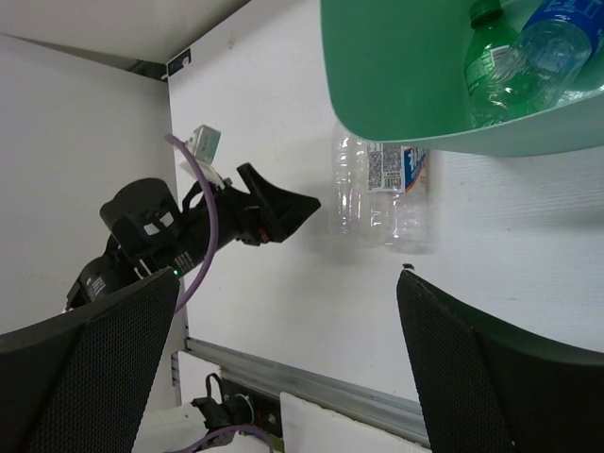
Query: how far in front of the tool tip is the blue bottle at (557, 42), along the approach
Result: about 24.3 centimetres
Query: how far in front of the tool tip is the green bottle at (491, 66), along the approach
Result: about 28.3 centimetres
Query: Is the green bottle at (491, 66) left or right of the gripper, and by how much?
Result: right: 19.6 centimetres
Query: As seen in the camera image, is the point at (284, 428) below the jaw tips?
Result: yes
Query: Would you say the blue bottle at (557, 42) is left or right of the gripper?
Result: right
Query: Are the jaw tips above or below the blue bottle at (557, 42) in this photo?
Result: below
